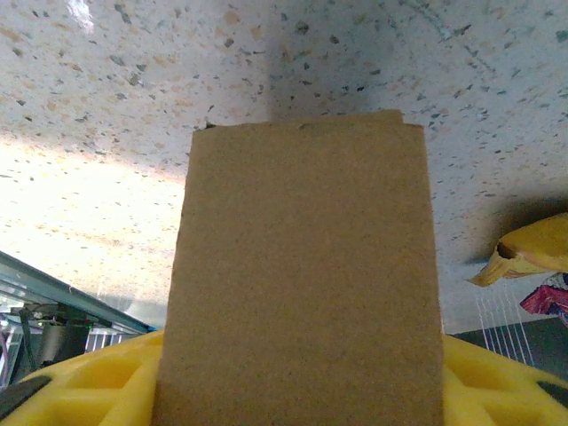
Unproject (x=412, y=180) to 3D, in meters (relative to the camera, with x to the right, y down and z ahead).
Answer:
(0.026, -0.006, 0.069)

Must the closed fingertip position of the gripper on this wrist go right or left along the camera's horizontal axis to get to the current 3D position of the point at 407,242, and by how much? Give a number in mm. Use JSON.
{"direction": "right", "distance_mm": 22}

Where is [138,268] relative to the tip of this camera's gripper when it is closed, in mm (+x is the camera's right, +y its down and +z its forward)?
(-125, 13, 198)

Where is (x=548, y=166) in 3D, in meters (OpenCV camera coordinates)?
(0.113, -0.020, 0.147)

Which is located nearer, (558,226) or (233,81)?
(233,81)

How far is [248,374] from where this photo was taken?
2.49 inches

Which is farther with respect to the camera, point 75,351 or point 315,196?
point 75,351

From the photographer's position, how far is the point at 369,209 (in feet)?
0.22

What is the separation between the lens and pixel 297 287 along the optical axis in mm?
66

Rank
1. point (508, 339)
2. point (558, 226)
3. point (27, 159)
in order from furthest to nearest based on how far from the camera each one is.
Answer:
point (508, 339)
point (558, 226)
point (27, 159)

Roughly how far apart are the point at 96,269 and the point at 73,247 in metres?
0.06

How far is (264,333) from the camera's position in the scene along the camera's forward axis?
0.213ft

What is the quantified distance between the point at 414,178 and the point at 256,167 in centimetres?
3.2

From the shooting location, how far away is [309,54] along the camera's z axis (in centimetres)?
9.5

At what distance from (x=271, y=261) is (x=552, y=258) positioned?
0.528ft

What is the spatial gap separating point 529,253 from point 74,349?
22.91 inches

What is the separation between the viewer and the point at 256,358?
64 mm

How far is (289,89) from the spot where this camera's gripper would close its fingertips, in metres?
0.07

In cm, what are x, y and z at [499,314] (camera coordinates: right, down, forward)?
(34.3, 16.3, 54.5)

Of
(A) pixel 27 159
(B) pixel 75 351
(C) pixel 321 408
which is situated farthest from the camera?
(B) pixel 75 351

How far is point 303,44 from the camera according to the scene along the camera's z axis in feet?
0.30

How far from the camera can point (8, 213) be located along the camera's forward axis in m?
0.19

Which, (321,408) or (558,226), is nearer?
(321,408)

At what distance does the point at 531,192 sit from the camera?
168 mm

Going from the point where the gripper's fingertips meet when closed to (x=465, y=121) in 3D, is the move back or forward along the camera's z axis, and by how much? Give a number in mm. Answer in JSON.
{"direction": "forward", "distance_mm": 27}

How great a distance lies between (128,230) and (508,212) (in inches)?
8.74
